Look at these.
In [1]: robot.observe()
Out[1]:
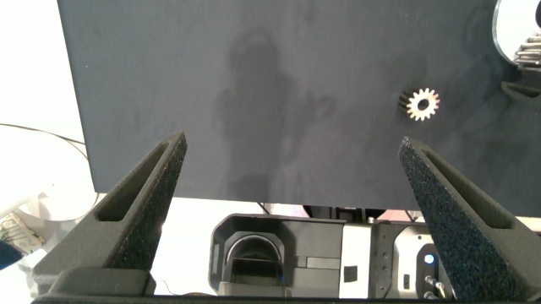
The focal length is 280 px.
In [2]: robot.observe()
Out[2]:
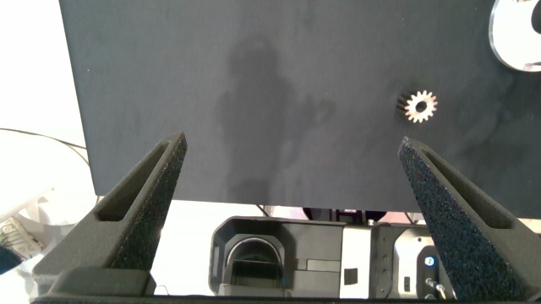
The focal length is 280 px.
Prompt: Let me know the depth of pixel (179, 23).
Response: About 13 in from the camera.

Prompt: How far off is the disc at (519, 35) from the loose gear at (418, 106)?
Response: About 6 in apart.

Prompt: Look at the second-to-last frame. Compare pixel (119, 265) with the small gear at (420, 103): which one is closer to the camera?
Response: I'd say pixel (119, 265).

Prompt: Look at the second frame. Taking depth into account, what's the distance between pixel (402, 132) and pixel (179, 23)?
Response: The distance is about 13 in.

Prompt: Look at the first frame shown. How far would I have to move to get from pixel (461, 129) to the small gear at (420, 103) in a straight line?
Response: 3 in or so.

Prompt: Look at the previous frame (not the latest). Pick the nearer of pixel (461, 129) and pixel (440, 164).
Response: Pixel (440, 164) is nearer.

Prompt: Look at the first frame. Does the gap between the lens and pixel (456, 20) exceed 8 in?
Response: Yep.

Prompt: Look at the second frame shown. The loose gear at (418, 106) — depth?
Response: That's 14 in.

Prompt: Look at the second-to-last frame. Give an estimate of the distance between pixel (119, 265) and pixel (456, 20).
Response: Best guess: 17 in.

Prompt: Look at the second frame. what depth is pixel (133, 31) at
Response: About 13 in from the camera.

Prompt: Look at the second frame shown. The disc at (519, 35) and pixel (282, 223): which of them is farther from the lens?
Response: The farther one is pixel (282, 223).

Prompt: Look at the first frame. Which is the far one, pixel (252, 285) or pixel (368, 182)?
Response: Pixel (368, 182), by depth.

